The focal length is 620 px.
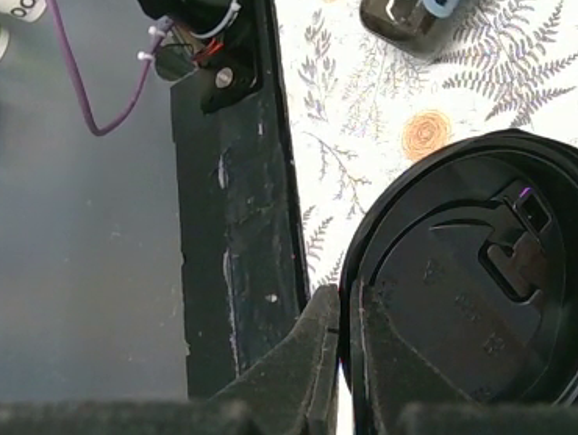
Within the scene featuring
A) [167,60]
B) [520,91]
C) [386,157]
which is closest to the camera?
[520,91]

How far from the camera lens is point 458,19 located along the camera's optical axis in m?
0.409

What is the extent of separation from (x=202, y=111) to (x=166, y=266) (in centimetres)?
14.7

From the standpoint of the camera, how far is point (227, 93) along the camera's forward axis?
56.2cm

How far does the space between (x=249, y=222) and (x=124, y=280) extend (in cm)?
15.8

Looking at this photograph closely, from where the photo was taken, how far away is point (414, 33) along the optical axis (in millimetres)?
403

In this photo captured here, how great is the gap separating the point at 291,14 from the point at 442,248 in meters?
0.434

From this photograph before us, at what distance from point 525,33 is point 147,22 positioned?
43.2 cm

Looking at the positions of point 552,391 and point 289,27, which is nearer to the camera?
point 552,391

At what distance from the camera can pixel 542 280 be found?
0.514 feet

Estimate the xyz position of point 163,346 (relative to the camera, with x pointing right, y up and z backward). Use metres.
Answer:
(-0.107, -0.111, -0.543)

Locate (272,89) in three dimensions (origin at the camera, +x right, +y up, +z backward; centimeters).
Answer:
(-1.3, 11.1, -54.0)

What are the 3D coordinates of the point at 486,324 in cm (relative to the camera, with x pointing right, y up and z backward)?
(5.1, -2.8, -15.4)

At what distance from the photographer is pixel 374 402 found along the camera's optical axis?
7.9 centimetres

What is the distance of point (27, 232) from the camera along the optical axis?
28.87 inches

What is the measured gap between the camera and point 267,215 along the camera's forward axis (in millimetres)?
507

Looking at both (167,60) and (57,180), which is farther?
(57,180)

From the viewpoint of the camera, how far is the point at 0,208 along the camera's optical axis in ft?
2.579

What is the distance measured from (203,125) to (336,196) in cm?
17.8

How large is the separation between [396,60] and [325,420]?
41.9cm

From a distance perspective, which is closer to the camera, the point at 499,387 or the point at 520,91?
the point at 499,387

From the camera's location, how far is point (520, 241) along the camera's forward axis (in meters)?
0.157

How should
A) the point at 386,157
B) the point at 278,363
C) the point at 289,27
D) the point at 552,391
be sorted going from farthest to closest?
1. the point at 289,27
2. the point at 386,157
3. the point at 552,391
4. the point at 278,363
